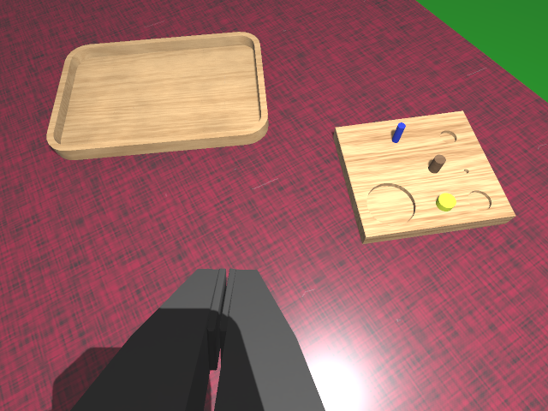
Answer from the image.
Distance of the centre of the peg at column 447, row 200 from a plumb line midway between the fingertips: 20.8 centimeters
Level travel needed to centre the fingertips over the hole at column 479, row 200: 23.8 centimeters
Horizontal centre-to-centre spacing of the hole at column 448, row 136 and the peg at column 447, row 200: 8.0 centimeters
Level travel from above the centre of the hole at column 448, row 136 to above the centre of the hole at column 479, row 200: 7.5 centimeters
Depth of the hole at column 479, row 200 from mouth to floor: 0.4 centimeters
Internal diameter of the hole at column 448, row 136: 1.6 centimeters
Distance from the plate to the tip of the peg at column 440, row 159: 1.7 centimeters
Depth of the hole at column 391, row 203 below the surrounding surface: 0.5 centimeters
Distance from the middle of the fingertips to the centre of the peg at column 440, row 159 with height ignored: 23.2 centimeters
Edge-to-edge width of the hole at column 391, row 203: 4.5 centimeters
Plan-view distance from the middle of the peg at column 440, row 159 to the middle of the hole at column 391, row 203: 6.0 centimeters
